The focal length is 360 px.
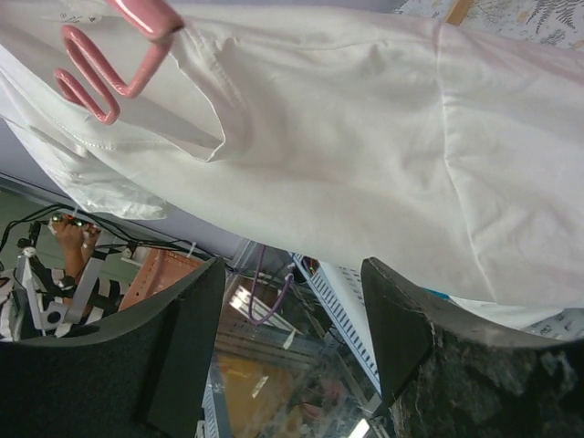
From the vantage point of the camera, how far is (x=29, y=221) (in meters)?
0.73

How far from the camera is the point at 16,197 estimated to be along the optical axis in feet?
2.33

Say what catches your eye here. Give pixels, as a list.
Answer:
- shirt (347, 147)

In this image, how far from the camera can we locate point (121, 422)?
0.222ft

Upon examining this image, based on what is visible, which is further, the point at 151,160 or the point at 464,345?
the point at 151,160

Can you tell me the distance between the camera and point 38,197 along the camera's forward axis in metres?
0.72

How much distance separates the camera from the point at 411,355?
90mm

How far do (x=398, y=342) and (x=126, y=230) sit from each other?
818mm

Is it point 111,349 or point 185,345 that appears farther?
point 185,345

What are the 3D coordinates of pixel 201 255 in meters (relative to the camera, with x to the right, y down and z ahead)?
(-0.234, 0.079, 0.888)

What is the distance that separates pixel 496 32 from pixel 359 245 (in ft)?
1.50

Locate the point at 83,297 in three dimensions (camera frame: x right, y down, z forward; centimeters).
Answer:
(-45.6, 16.1, 76.3)

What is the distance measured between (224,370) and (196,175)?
74.0cm

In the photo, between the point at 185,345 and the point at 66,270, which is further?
the point at 66,270

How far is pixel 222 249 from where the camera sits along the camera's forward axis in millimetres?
923

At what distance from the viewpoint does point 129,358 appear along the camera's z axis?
0.07 m

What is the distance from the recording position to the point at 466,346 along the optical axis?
6.5cm
